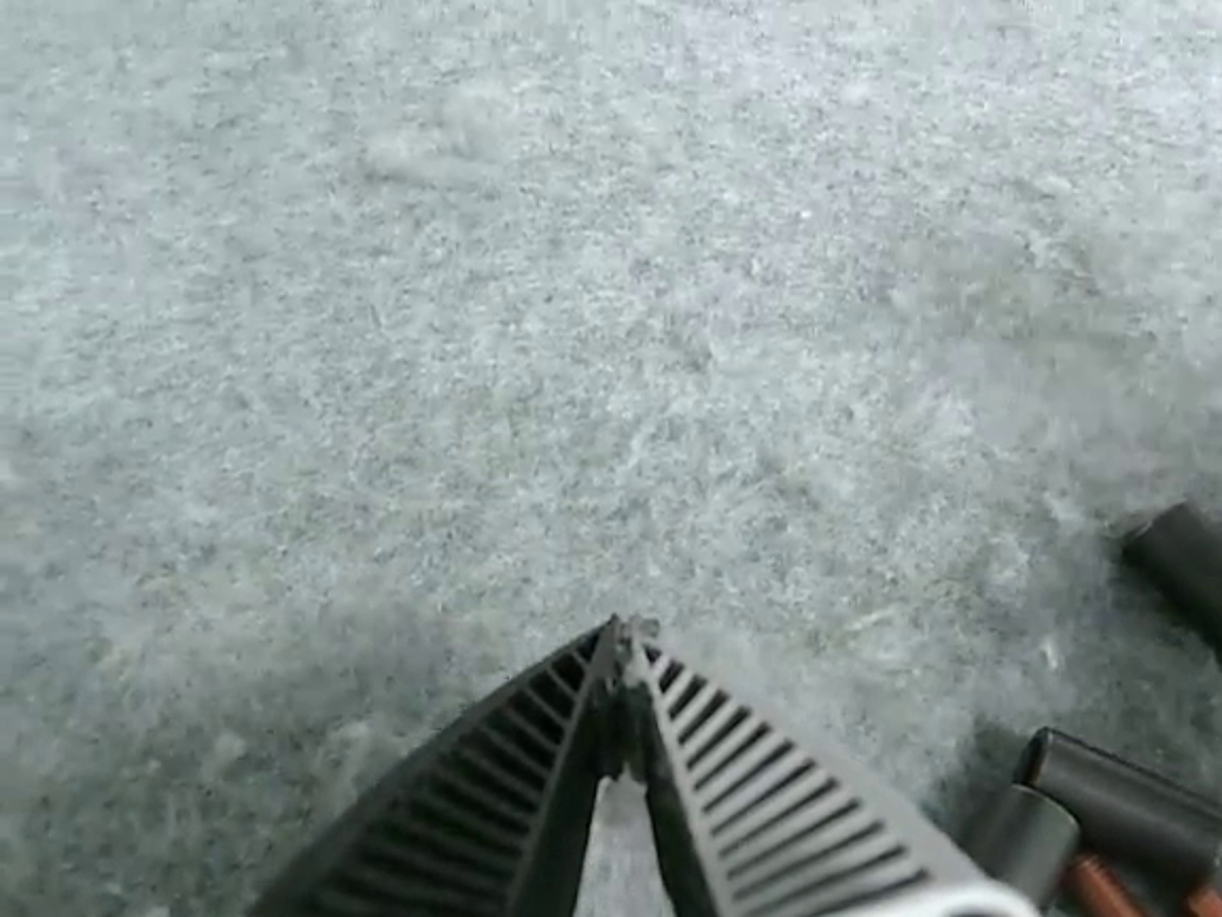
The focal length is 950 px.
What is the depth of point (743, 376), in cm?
23.6
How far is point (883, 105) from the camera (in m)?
0.306
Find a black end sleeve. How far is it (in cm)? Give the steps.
Location: (1125, 797)
Edges: (1100, 854), (1139, 767)
Span in the image = √((1139 − 1100)² + (854 − 767)²) = 95 px
Real span ≈ 1.7 cm
Distance from the camera = focal length × real span / span in the image = 950 × 1.7 / 95 = 17.0 cm
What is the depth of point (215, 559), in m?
0.197
